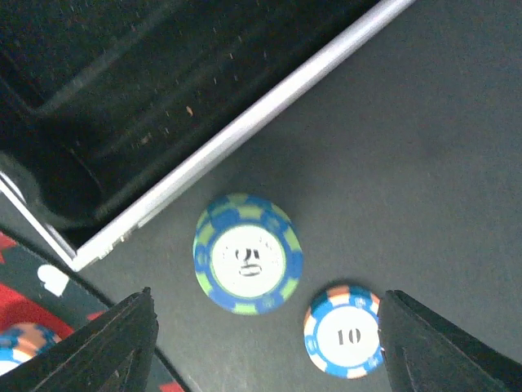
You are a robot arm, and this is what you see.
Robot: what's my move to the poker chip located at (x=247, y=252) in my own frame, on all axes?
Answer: 1 cm to the left; 0 cm up; 2 cm forward
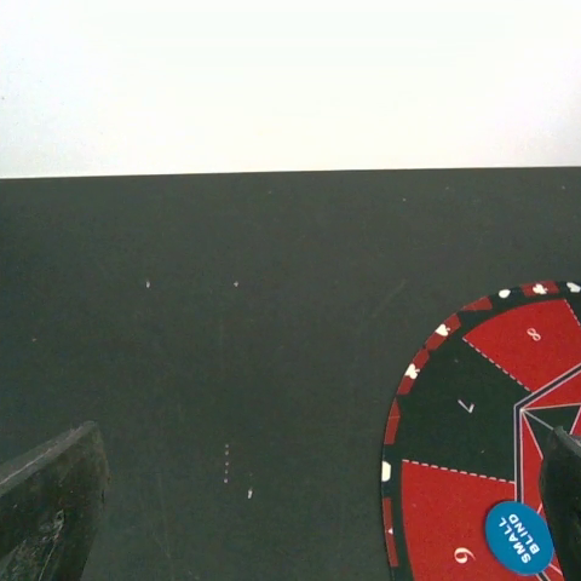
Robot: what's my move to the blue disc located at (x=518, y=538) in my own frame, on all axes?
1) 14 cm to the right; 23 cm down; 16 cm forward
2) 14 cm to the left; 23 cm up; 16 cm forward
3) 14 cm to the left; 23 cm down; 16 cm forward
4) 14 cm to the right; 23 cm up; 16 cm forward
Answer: 1
